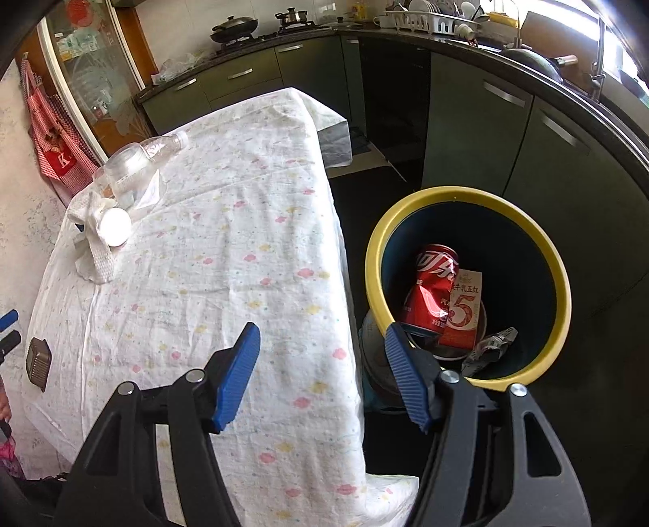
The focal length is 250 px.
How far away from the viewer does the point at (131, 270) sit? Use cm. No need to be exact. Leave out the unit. 20
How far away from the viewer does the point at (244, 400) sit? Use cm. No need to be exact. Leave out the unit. 12
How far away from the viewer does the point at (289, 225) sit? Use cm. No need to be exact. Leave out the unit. 19
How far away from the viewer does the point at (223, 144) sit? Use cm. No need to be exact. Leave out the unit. 30
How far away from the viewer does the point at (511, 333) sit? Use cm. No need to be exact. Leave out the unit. 22
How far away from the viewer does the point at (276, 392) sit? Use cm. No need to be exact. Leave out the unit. 12
